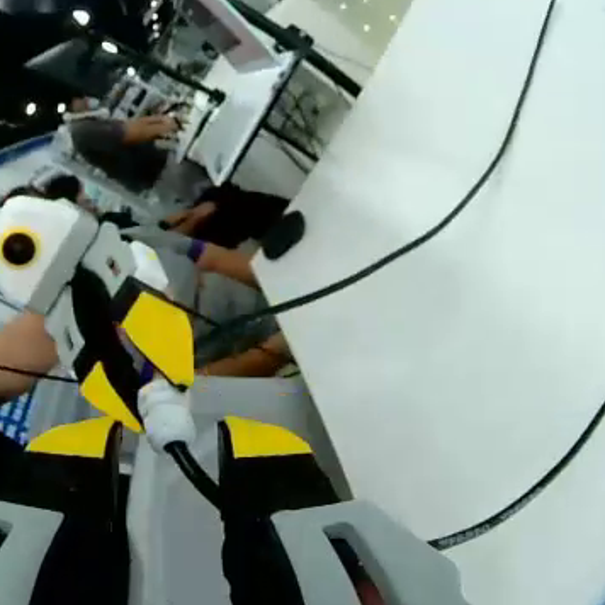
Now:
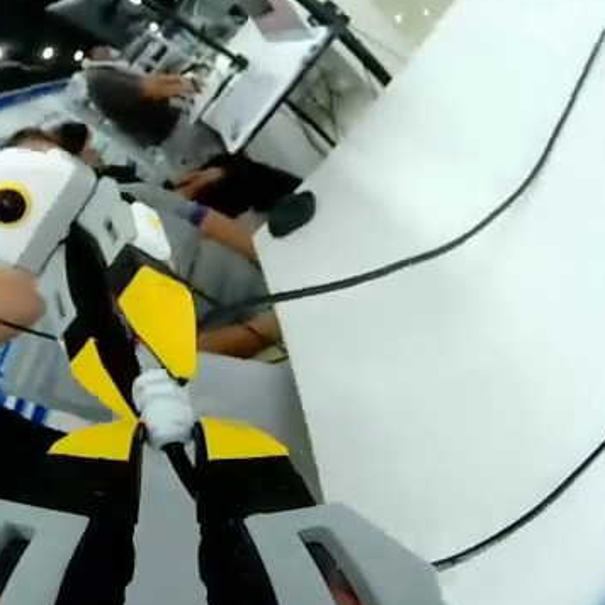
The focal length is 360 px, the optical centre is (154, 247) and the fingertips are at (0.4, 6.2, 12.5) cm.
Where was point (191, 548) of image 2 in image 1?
[215, 546]
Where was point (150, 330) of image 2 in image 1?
[150, 345]
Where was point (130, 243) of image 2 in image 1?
[130, 276]
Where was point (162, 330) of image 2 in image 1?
[161, 344]
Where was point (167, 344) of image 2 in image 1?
[166, 355]
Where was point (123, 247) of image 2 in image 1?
[124, 280]
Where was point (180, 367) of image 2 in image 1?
[180, 375]
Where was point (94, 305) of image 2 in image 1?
[99, 333]
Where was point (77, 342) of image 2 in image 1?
[85, 367]
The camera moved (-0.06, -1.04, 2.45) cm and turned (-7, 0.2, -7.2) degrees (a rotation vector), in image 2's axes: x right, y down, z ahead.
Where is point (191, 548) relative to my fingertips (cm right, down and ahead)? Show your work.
In image 1: (215, 546)
Lens distortion: too large to triangulate
Estimated depth ≈ 23.0 cm
Right of the camera ≈ 3.2 cm
Down from the camera ≈ 26.2 cm
Offset = (right, down, depth) − fingertips = (3.2, 26.2, 23.0) − (0.4, 6.2, 12.5) = (2.8, 20.0, 10.5) cm
Between the fingers? no
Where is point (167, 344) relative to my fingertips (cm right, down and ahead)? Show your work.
In image 1: (166, 355)
Lens distortion: small
With the camera's turn undone = (166, 355) rotated by (7, -0.2, 7.2) degrees = (154, 309)
Disparity in y = 309 − 344 = -35 px
Pixels from centre = 309 − 247 = 62 px
Depth = (focal length × move down − pixels from centre × move ahead) / disparity = (360 × (-1.04) − 62 × 2.45) / (-35) = (-374.4 − 151.9) / (-35) = -526.3 / (-35) = 15.0 cm
Right of the camera ≈ 0.5 cm
Down from the camera ≈ 4.2 cm
Offset = (right, down, depth) − fingertips = (0.5, 4.2, 15.0) − (0.4, 6.2, 12.5) = (0.1, -2.0, 2.5) cm
Between the fingers? no
